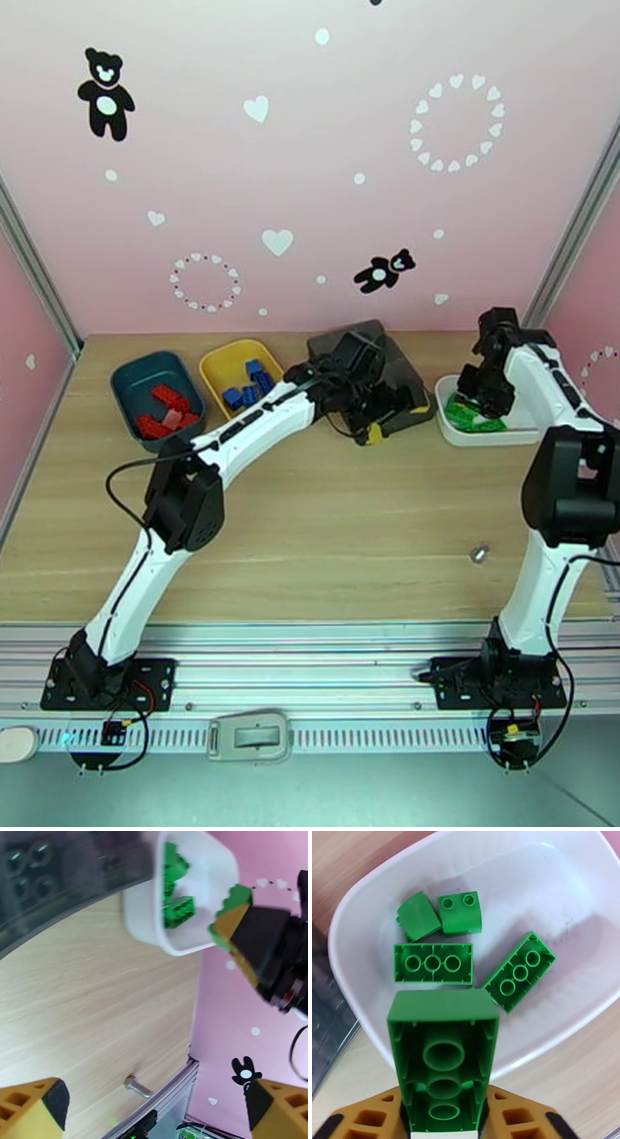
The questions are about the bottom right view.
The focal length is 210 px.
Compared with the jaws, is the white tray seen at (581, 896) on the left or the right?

Right

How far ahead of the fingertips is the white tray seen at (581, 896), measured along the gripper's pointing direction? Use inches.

5.1 in

